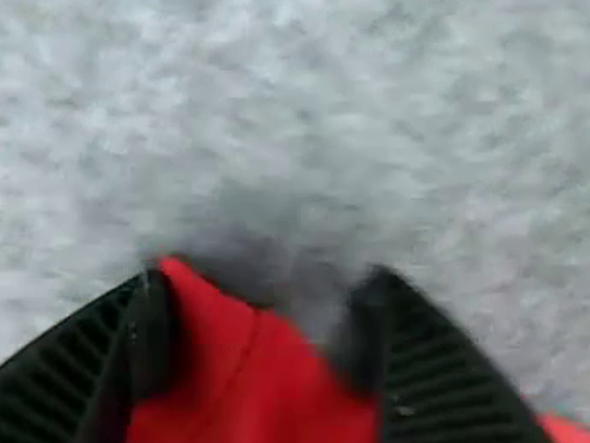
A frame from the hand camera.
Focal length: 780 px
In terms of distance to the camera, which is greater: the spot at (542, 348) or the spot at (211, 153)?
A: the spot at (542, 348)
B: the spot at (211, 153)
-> A
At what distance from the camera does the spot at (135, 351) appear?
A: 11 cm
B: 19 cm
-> A
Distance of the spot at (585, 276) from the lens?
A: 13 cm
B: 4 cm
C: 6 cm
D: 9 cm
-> A
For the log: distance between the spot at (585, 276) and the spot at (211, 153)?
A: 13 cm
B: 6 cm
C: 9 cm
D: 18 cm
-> B
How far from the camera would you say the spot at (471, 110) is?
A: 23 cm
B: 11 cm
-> B
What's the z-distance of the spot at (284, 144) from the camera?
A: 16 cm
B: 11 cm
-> B
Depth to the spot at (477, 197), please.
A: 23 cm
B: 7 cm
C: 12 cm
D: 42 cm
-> C
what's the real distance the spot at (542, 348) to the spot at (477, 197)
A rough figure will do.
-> 3 cm
